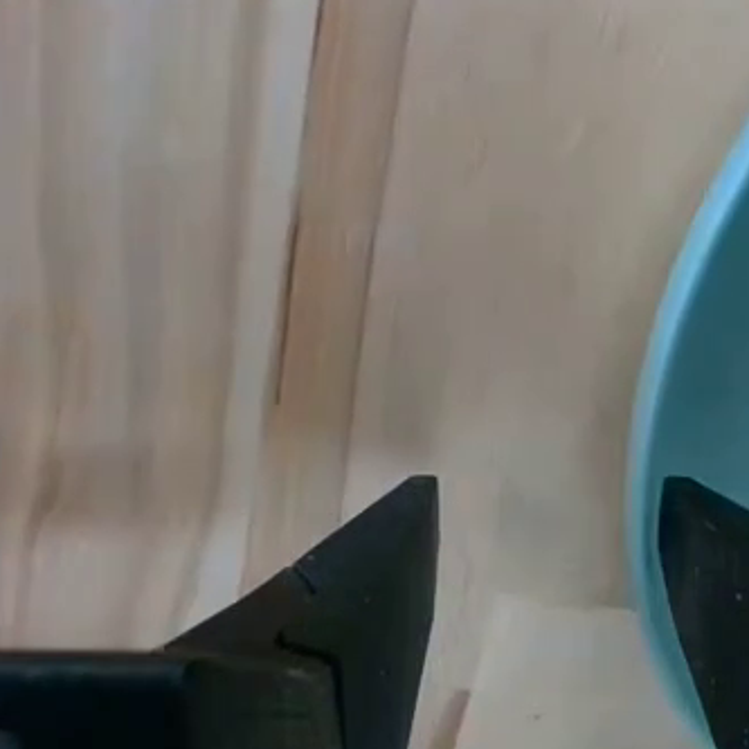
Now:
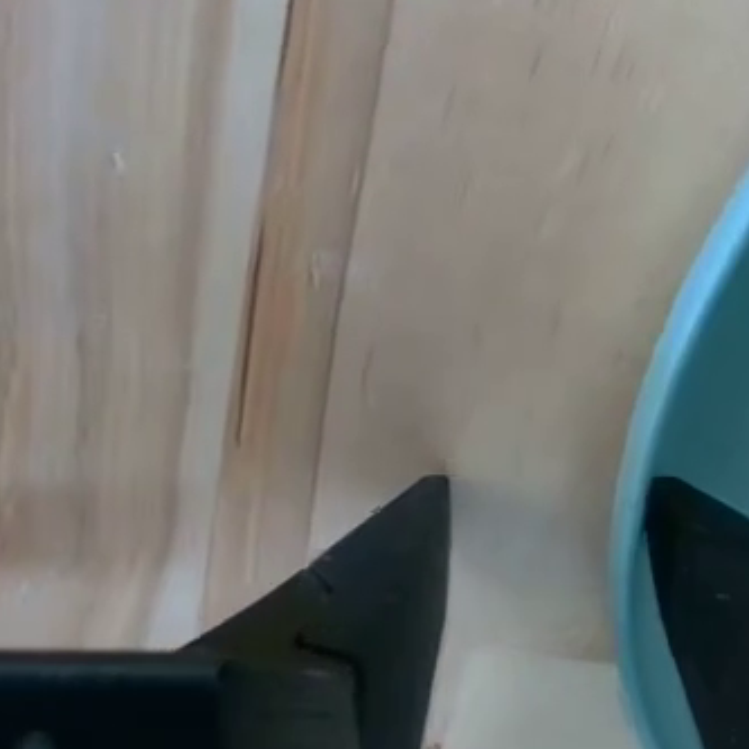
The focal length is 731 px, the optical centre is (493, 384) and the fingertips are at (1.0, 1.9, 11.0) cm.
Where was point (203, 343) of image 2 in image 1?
[245, 310]
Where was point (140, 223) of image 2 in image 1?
[187, 199]
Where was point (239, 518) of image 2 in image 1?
[279, 477]
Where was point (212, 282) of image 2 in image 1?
[254, 252]
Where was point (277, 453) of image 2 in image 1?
[314, 415]
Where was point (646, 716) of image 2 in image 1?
[666, 660]
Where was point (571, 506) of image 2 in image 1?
[587, 464]
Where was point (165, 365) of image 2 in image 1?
[211, 331]
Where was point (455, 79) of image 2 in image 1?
[471, 56]
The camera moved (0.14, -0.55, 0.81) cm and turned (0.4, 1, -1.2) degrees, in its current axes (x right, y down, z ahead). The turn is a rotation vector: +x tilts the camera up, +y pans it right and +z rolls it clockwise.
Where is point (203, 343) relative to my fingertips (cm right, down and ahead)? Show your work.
Match in image 1: (245, 310)
Lens distortion: small
With the camera's turn undone = (245, 310) rotated by (-0.4, -1, 1.2) degrees = (232, 309)
Parallax in y = 309 - 343 = -34 px
Pixels from centre = 309 - 384 = -75 px
Depth = (focal length × move down - pixels from centre × move ahead) / parallax = (731 × (-0.55) - (-75) × 0.81) / (-34) = (-402.05 - (-60.75)) / (-34) = -341.3 / (-34) = 10.0 cm
Right of the camera = (x - centre x) × depth / focal length = (203 - 493) × 10.0 / 731 = -4.0 cm
Down from the camera = (y - centre y) × depth / focal length = (343 - 384) × 10.0 / 731 = -0.6 cm
From the fingertips = (right, down, depth) - fingertips = (-4.0, -0.6, 10.0) - (1.0, 1.9, 11.0) = (-5.0, -2.5, -1.0) cm
Between the fingers? no
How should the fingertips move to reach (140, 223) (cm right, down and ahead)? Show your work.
Match in image 1: (187, 199)
Lens distortion: small
With the camera's turn undone = (187, 199) rotated by (-0.4, -1, 1.2) degrees = (176, 197)
Parallax in x = 176 - 140 = 36 px
Pixels from centre = 176 - 493 = -317 px
Depth = (focal length × move right - pixels from centre × move ahead) / parallax = (731 × 0.14 - (-317) × 0.81) / 36 = (102.34 - (-256.77)) / 36 = 359.11 / 36 = 10.0 cm
Right of the camera = (x - centre x) × depth / focal length = (140 - 493) × 10.0 / 731 = -4.8 cm
Down from the camera = (y - centre y) × depth / focal length = (223 - 384) × 10.0 / 731 = -2.2 cm
From the fingertips = (right, down, depth) - fingertips = (-4.8, -2.2, 10.0) - (1.0, 1.9, 11.0) = (-5.8, -4.1, -1.0) cm
Between the fingers? no
